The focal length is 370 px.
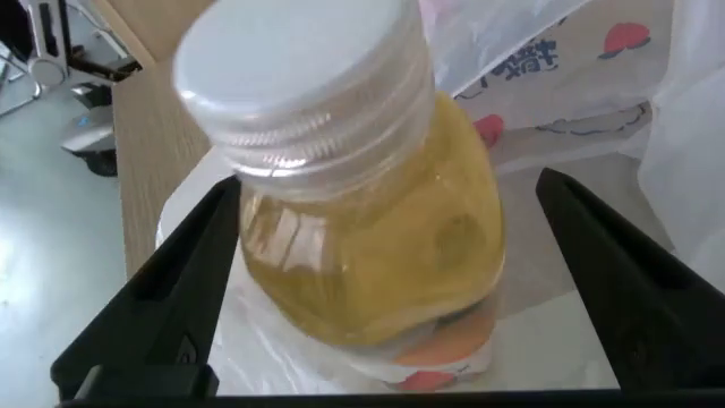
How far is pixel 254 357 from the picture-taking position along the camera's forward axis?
127mm

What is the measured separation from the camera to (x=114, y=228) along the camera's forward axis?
4.614 ft

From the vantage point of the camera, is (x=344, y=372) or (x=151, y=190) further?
(x=151, y=190)

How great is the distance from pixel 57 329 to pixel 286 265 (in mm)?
1525

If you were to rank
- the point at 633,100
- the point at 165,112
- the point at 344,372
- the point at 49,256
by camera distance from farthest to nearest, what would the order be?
the point at 49,256
the point at 165,112
the point at 633,100
the point at 344,372

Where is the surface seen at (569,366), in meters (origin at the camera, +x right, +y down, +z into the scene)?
(0.089, 0.071, 0.156)

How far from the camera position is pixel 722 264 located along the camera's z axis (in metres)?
0.12

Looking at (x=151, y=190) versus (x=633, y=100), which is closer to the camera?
(x=633, y=100)

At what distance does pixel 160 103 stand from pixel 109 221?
1.31m

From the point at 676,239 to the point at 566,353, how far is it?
66 mm

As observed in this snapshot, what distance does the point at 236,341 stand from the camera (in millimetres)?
130

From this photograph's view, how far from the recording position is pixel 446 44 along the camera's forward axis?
0.20 m

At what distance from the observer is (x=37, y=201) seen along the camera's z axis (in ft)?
5.36

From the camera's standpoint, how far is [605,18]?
19.5 centimetres

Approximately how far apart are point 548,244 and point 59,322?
1.53m

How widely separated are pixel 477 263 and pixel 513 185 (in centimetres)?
16.1

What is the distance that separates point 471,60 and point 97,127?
5.671 ft

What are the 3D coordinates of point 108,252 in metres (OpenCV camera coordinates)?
(-0.934, 0.190, 1.346)

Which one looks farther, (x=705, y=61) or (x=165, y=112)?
(x=165, y=112)

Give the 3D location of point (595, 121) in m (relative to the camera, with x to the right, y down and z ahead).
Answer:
(0.149, -0.050, 0.234)

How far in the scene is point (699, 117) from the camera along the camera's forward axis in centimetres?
17.3

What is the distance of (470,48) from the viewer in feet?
0.65

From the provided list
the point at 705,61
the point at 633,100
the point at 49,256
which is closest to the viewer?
the point at 705,61
